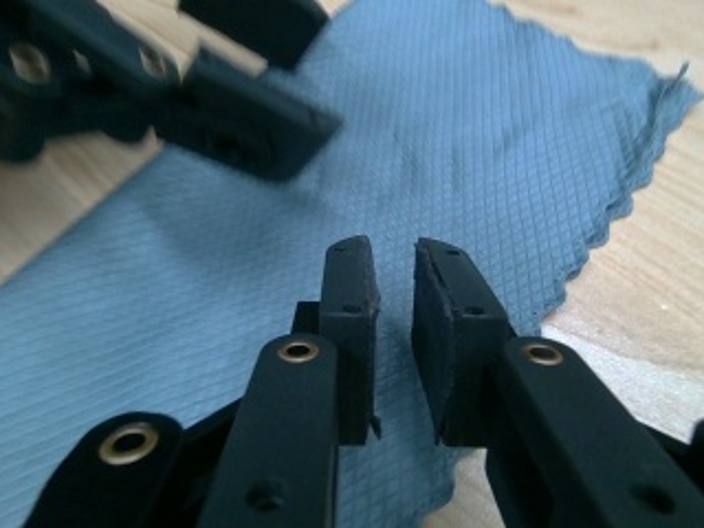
true distance the cloth located at (504, 133) to pixel (390, 386): 9.1 cm
depth of the cloth located at (504, 133): 15.2 cm
pixel (271, 86) distance from lens: 10.8 cm
